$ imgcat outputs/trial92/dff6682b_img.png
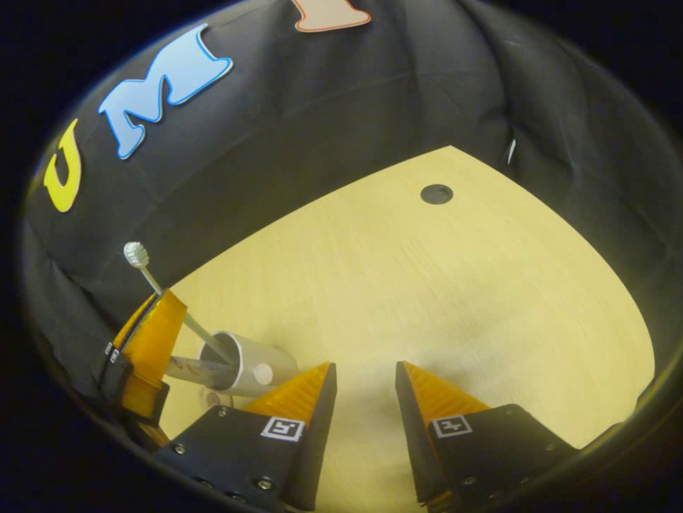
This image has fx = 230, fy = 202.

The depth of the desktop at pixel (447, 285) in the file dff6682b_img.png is 26.0cm.
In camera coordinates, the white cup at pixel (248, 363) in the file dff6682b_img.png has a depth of 19.1cm.
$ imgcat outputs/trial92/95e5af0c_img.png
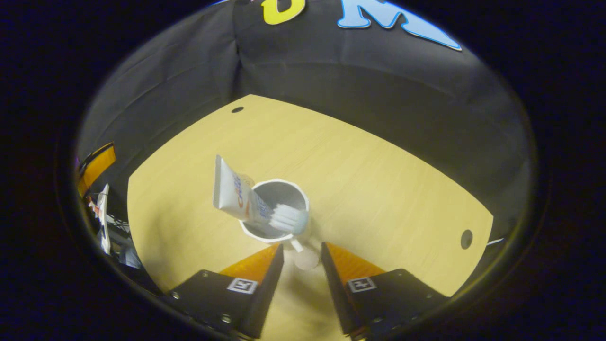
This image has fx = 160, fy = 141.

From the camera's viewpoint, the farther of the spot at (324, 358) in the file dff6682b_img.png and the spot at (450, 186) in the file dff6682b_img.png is the spot at (450, 186) in the file dff6682b_img.png.
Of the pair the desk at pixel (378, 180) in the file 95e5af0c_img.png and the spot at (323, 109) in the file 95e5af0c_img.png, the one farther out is the spot at (323, 109) in the file 95e5af0c_img.png.
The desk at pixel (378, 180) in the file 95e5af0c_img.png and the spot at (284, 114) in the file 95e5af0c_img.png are 35.0cm apart.
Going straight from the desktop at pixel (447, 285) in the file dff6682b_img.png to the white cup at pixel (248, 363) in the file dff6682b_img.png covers 24.3cm.
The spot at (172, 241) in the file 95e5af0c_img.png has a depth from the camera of 22.3cm.
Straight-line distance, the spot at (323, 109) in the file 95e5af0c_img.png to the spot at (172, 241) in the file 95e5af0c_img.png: 65.1cm.
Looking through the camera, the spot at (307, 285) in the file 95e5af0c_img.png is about 17.5cm away.
